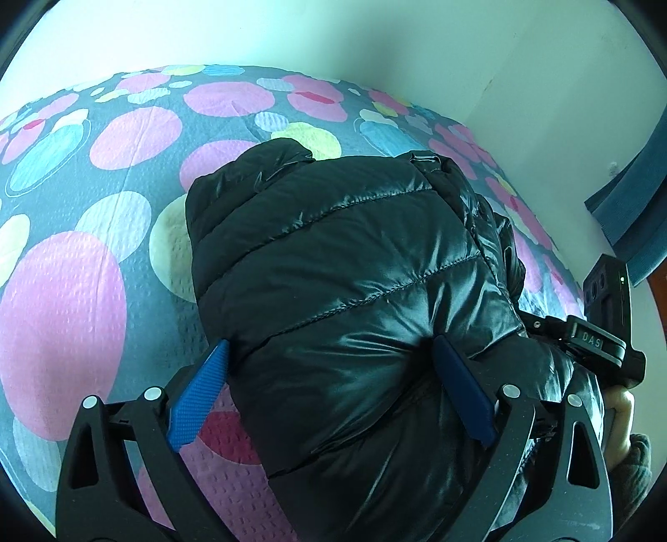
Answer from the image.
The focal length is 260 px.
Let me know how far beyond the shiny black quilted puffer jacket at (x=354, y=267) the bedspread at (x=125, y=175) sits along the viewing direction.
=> About 7.7 cm further away.
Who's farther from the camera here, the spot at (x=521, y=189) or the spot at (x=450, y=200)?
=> That's the spot at (x=521, y=189).
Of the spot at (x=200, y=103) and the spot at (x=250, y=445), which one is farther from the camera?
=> The spot at (x=200, y=103) is farther.
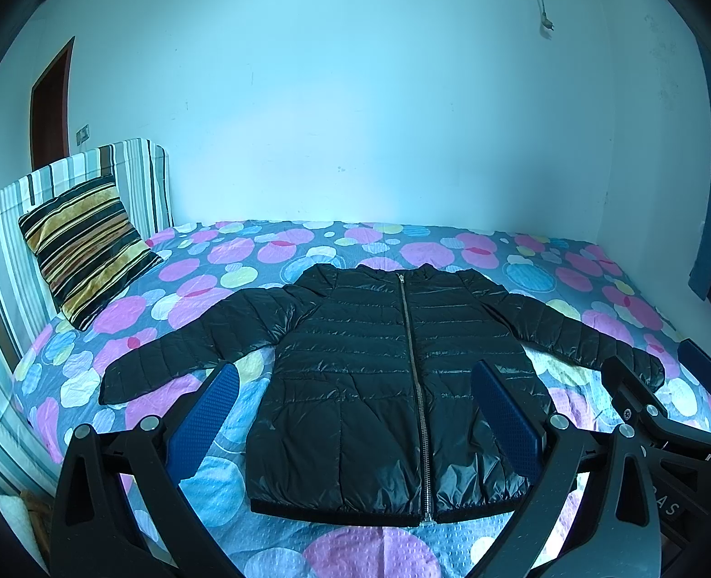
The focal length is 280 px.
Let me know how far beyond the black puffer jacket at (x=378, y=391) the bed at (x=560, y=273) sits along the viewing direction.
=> About 33.1 cm further away.
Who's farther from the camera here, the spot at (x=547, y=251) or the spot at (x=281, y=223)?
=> That's the spot at (x=281, y=223).
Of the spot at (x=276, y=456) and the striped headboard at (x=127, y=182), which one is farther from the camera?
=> The striped headboard at (x=127, y=182) is farther.
